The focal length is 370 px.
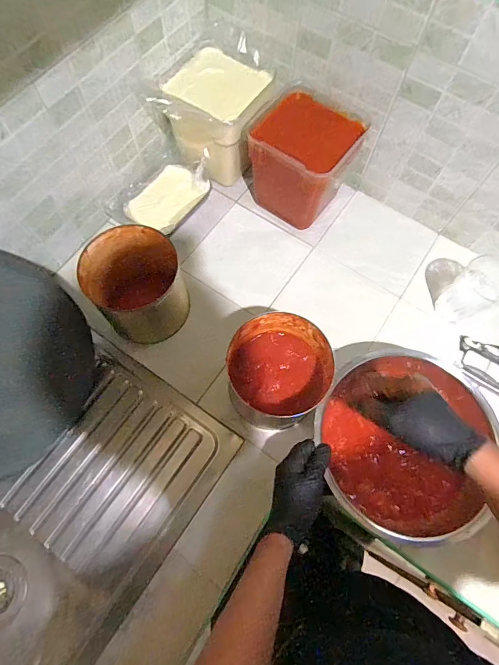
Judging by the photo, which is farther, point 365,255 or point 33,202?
point 365,255

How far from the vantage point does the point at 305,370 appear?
611mm

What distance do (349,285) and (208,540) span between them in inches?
20.91

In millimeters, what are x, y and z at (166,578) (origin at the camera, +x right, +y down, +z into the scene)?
(-129, 380, 578)

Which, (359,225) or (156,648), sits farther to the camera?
(359,225)

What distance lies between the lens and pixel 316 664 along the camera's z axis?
0.40 metres

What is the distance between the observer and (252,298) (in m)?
0.74

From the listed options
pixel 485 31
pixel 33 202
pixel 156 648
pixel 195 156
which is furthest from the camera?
pixel 195 156

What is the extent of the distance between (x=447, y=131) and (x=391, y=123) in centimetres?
9.8

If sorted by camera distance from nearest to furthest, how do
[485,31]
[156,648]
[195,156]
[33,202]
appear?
[485,31] → [156,648] → [33,202] → [195,156]

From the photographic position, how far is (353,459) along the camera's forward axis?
0.59 meters

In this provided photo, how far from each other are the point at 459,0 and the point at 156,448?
780 mm

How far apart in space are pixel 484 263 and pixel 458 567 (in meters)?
0.50

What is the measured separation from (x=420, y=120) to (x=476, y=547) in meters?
0.70

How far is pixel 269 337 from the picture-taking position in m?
0.61

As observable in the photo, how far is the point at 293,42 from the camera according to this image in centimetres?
65.6

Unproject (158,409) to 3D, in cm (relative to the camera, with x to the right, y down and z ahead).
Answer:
(-16.2, 13.6, 66.4)

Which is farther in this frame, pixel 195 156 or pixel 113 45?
pixel 195 156

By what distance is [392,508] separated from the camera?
1.873 feet

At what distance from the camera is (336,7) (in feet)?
1.90

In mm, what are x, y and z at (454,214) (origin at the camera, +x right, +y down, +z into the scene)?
(406, -233, 742)

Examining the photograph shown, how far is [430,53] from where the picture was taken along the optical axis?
549mm

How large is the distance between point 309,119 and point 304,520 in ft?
2.25
